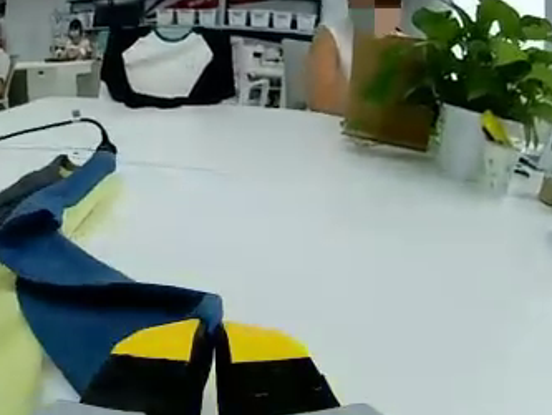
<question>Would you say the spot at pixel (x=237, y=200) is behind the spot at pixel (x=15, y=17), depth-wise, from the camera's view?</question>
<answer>No</answer>
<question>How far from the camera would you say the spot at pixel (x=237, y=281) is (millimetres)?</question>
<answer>Roughly 285 mm</answer>
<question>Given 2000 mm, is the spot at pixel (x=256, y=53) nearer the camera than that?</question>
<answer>No</answer>
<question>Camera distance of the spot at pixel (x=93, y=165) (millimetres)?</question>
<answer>Roughly 405 mm</answer>
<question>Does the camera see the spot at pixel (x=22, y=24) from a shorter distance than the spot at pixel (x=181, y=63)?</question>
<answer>No</answer>
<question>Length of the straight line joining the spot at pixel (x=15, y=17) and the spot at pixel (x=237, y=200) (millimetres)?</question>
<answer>Roughly 6758 mm</answer>
